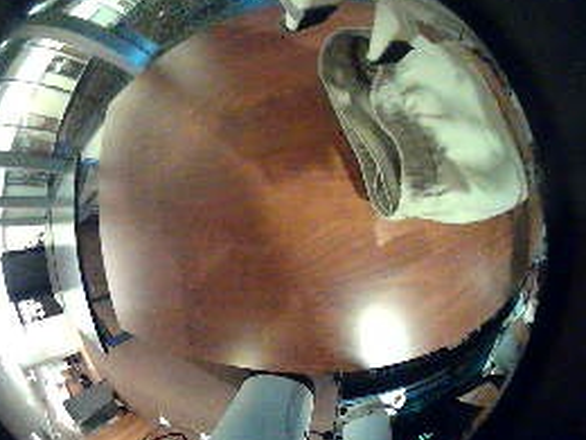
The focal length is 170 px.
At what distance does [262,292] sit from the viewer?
17.3 cm

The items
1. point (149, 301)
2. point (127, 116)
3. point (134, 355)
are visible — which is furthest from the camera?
point (134, 355)

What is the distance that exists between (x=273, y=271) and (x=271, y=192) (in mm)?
83

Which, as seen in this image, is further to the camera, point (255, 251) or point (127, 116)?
point (127, 116)

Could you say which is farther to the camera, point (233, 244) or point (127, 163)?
point (127, 163)

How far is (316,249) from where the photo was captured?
0.553 ft

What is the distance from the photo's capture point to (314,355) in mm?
164

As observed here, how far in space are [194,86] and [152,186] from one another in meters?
0.175

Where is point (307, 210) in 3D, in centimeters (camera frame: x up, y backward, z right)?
(0.9, -17.1, 1.5)

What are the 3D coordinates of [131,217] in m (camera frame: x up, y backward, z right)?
(0.008, -0.201, -0.268)

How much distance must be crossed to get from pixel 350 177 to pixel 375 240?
65mm

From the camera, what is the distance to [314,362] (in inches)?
6.44

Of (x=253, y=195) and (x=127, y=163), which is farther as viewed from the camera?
(x=127, y=163)

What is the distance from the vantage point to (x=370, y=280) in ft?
0.531

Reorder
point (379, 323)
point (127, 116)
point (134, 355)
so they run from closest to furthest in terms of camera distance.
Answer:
point (379, 323) → point (127, 116) → point (134, 355)

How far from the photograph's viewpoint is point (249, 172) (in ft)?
0.587

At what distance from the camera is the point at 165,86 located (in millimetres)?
203

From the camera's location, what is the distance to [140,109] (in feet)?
0.689

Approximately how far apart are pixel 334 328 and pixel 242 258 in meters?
0.128

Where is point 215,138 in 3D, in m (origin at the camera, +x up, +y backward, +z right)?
(0.105, -0.185, -0.092)

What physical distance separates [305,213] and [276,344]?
0.154 metres

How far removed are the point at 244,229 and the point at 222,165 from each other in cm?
8.1

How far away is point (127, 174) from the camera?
0.678 feet
